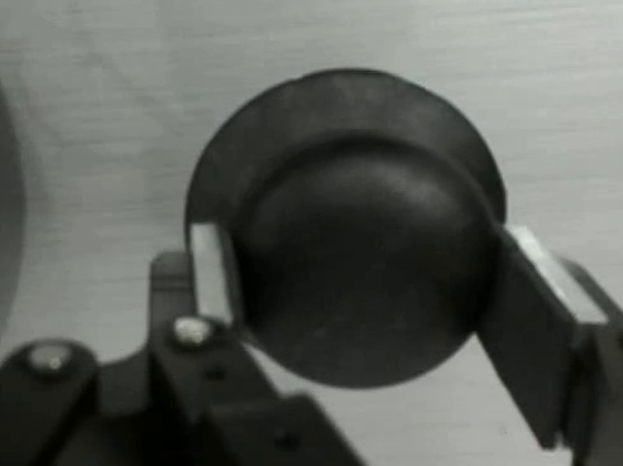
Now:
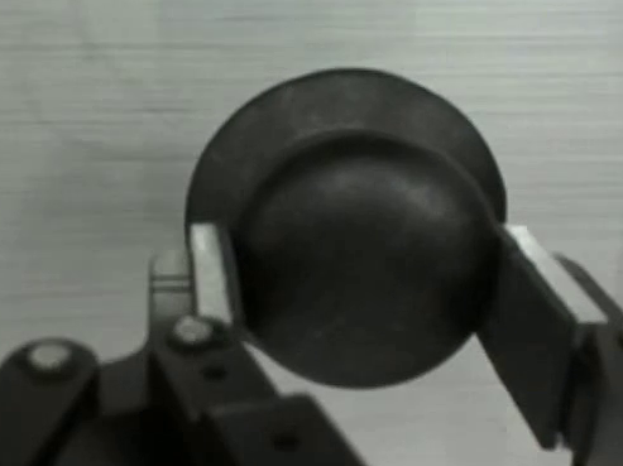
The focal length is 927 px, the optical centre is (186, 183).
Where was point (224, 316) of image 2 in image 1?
on the gripper
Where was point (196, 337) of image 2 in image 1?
on the gripper
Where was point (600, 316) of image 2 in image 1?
on the gripper
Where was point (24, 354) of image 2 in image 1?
on the gripper
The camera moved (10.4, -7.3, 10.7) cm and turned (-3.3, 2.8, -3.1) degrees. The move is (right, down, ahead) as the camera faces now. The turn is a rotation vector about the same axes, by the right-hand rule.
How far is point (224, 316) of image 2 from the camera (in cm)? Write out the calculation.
In image 1: it moves with the camera, so can't triangulate
Depth by eye ≈ 13.1 cm
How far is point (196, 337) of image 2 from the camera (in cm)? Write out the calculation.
In image 1: it moves with the camera, so can't triangulate
Depth by eye ≈ 12.4 cm
